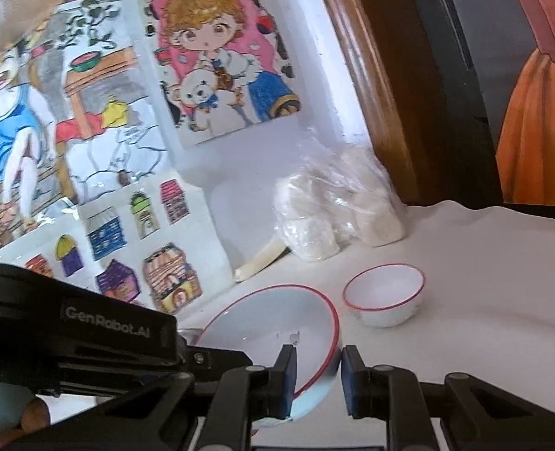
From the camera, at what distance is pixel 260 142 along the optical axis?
0.596 m

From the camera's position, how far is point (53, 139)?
0.401 meters

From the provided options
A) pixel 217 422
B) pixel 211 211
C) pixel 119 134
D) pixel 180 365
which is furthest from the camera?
pixel 211 211

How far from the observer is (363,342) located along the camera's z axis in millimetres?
323

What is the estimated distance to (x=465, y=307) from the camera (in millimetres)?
306

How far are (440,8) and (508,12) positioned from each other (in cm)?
15.9

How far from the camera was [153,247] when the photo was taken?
1.621 feet

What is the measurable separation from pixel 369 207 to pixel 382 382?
0.422m

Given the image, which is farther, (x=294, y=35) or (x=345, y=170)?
(x=294, y=35)

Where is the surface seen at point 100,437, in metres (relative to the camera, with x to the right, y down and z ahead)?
(-0.037, 0.040, 0.053)

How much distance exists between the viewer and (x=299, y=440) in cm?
23.4

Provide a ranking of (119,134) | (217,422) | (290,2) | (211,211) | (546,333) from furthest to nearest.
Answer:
(290,2) → (211,211) → (119,134) → (546,333) → (217,422)

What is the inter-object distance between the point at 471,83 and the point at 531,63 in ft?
0.504

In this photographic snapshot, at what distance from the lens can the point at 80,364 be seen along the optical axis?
0.105 meters

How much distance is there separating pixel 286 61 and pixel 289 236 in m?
0.344

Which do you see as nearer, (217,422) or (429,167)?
(217,422)

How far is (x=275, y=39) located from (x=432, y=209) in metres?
0.436

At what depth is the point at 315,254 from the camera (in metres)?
0.540

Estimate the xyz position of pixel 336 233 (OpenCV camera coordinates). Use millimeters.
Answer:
(93, 13, 543)

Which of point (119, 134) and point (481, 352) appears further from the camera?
point (119, 134)

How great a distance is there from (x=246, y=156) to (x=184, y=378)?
52.2 centimetres

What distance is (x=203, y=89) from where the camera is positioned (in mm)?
531

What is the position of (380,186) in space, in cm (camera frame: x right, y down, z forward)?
(15.2, -6.0, 50.2)
